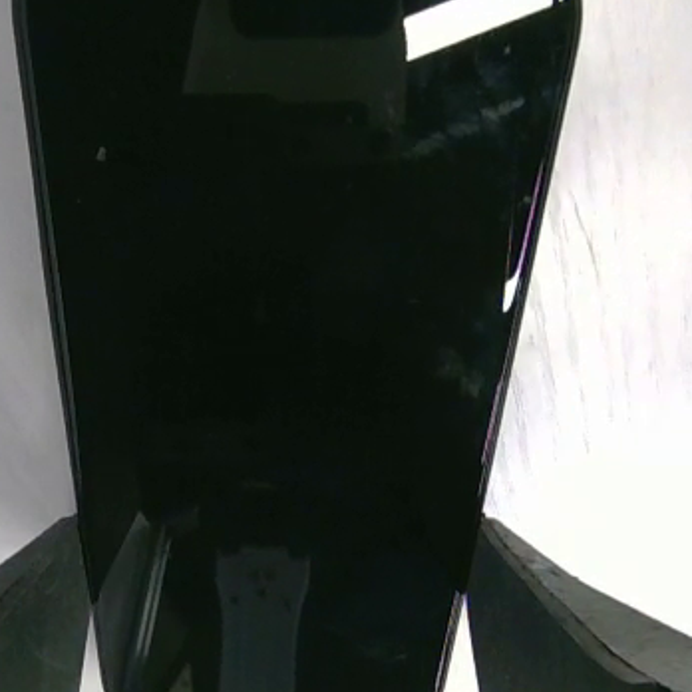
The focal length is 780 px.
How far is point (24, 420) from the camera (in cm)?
13.7
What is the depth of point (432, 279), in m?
0.111
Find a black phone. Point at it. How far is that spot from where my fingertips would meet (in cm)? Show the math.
Where the fingertips would meet: at (284, 535), depth: about 14.9 cm
Black phone: at (295, 150), depth: about 10.1 cm
Forward = object depth - fingertip depth = 10.1 - 14.9 = -4.8 cm
Right of the fingertips: about 0.2 cm
Down from the fingertips: about -5.5 cm
Distance = sqrt(forward^2 + right^2 + down^2) = sqrt((-4.8)^2 + 0.2^2 + (-5.5)^2) = 7.3 cm
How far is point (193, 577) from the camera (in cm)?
13.8
